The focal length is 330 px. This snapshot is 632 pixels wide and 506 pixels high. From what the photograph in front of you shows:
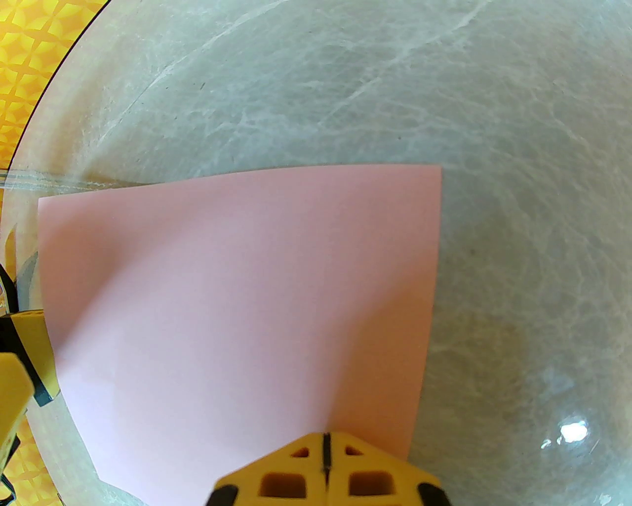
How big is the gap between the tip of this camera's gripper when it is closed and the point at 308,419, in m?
0.009

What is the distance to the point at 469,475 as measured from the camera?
7.3 cm

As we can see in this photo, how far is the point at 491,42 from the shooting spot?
6.6 centimetres

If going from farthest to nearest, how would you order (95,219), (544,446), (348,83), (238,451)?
(95,219)
(238,451)
(348,83)
(544,446)

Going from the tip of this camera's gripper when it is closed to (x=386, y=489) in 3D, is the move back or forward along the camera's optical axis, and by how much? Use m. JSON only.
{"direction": "back", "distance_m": 0.022}

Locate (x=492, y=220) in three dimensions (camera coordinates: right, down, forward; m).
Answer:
(0.041, -0.013, 0.071)

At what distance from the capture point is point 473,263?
2.91 inches

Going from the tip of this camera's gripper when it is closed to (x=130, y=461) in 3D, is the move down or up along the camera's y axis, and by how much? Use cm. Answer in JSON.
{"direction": "down", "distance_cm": 6.0}

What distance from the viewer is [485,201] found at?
0.072 metres

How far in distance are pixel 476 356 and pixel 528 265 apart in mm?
26

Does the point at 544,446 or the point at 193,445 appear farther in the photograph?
the point at 193,445

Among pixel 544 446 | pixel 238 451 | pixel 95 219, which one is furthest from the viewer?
pixel 95 219

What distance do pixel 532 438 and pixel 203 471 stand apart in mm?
125

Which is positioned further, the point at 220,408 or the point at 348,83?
the point at 220,408

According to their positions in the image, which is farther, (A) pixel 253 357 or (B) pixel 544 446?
(A) pixel 253 357

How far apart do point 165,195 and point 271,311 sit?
6.8 cm

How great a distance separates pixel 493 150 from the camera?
70 millimetres

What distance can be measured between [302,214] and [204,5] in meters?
0.133

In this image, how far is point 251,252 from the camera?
10.0 centimetres

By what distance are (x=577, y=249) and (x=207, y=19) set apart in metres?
0.172

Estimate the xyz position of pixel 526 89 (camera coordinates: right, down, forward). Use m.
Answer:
(0.054, -0.049, 0.064)

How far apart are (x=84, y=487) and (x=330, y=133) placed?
1.366 ft

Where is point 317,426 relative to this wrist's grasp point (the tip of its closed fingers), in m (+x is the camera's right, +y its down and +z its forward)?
(-0.004, -0.003, 0.002)

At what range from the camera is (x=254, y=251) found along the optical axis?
10.0 centimetres

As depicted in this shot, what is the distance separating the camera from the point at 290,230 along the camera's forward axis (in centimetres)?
9.5

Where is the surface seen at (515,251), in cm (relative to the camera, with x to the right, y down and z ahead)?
(4.6, -0.5, 6.9)

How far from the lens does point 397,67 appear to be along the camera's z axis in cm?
7.9
